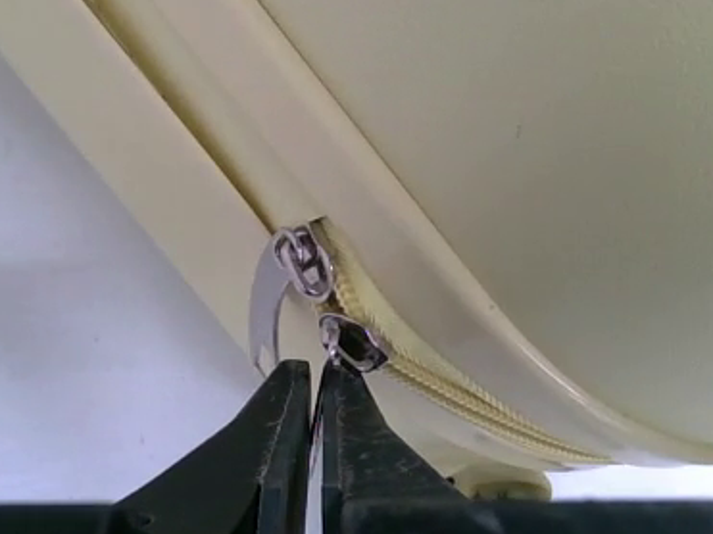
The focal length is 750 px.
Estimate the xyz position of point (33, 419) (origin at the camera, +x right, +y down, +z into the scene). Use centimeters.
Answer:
(-9.5, 4.5, 21.8)

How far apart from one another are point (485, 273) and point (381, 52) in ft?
0.13

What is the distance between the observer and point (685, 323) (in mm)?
114

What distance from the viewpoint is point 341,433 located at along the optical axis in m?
0.10

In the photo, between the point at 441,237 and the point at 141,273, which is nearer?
the point at 441,237

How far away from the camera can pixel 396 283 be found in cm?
13.4

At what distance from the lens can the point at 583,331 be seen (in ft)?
0.40

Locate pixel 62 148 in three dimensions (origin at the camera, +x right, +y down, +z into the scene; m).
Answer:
(-0.097, -0.039, 0.246)

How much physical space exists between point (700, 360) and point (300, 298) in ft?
0.24

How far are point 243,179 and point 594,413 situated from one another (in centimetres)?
7.9

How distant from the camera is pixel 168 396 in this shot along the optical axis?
0.782ft

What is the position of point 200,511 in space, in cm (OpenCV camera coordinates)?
(-1.6, 2.5, 7.5)

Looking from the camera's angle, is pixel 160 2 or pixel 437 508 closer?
pixel 437 508

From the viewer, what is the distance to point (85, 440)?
0.22 m

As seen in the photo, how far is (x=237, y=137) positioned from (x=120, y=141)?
38 mm

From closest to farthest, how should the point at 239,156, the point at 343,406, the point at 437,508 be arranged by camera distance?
the point at 437,508, the point at 343,406, the point at 239,156

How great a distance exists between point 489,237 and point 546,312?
0.02 metres

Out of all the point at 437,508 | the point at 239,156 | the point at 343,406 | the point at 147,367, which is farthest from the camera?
the point at 147,367

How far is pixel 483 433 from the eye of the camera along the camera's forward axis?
0.469 feet

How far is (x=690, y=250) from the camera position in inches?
4.27

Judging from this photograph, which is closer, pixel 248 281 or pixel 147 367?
pixel 248 281

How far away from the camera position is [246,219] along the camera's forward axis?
153 millimetres

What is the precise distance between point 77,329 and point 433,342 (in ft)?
0.45
